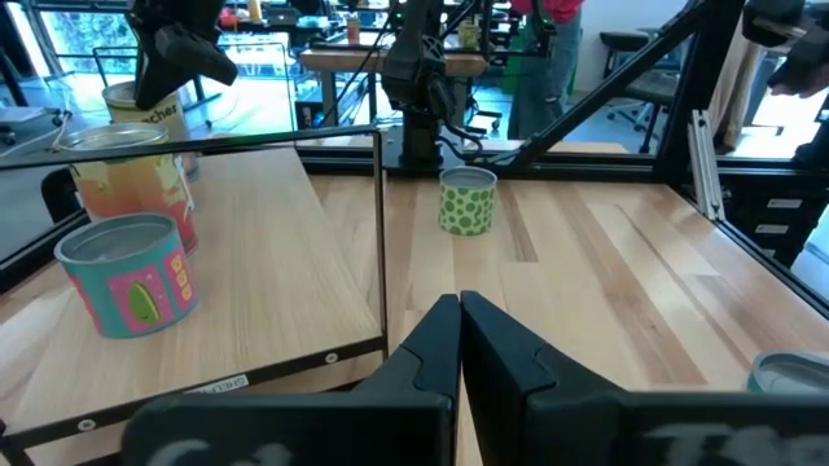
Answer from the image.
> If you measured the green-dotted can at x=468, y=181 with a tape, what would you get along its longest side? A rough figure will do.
0.08 meters.
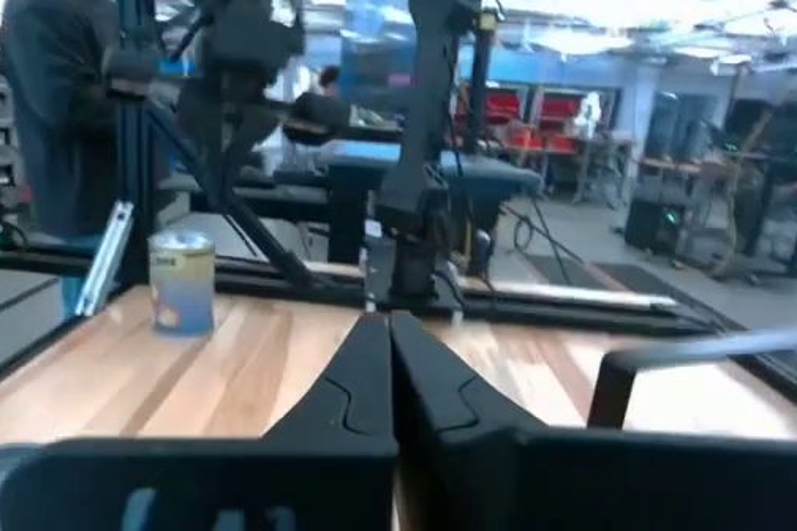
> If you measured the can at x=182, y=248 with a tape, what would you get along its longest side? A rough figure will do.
0.11 meters.
